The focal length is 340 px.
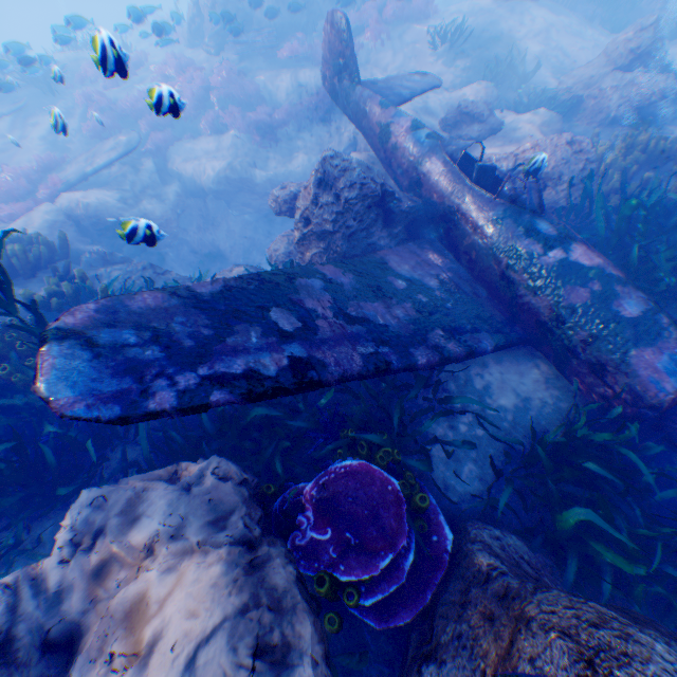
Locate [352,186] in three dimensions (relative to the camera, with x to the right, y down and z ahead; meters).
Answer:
(0.24, -2.59, 5.78)

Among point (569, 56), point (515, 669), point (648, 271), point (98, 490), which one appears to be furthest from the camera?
point (569, 56)

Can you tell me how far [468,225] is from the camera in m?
5.88

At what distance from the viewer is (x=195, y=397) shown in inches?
113

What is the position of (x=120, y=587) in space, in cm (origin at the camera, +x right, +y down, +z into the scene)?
(-188, 214, 291)

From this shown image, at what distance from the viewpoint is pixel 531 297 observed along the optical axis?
509cm

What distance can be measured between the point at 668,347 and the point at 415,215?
4463 millimetres

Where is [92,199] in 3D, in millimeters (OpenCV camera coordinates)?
(-8140, -4604, 11203)

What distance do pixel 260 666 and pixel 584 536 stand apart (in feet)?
11.1

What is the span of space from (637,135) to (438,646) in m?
12.7

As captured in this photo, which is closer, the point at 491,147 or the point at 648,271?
the point at 648,271

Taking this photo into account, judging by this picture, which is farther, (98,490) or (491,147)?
(491,147)

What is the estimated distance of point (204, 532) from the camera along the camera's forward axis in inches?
115

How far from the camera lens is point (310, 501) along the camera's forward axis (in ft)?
11.4

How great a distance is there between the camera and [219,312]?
3.92 metres

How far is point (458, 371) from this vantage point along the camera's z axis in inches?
205

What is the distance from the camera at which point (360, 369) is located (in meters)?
3.83

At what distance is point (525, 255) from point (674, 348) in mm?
2122

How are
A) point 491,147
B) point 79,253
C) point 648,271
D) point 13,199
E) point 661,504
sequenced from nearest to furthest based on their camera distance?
point 661,504 → point 648,271 → point 491,147 → point 79,253 → point 13,199

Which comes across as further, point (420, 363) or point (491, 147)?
point (491, 147)

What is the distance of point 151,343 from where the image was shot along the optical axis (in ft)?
10.6

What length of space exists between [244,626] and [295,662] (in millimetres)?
380

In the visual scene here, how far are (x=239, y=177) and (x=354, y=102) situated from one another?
6847 millimetres
